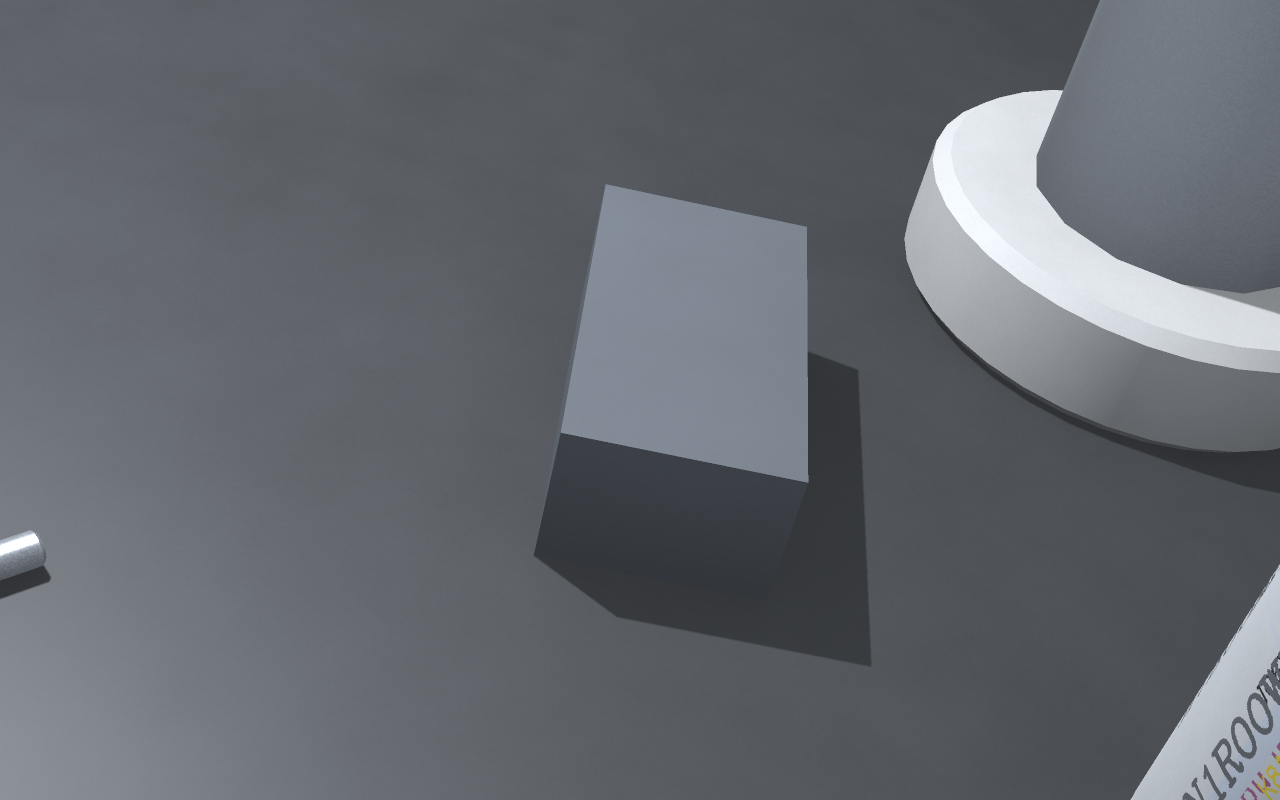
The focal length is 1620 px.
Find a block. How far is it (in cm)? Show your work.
Position in the image: (683, 398)
Endpoints: (568, 369), (807, 416)
Size in the image = √((807 - 568)² + (416 - 369)²) = 244 px
Physical size ≈ 5.3 cm
Distance from the camera = focal length × physical size / size in the image = 1620 × 5.3 / 244 = 35.2 cm
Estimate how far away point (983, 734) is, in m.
0.338
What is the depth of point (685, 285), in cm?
37.8
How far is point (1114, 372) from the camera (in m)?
0.414
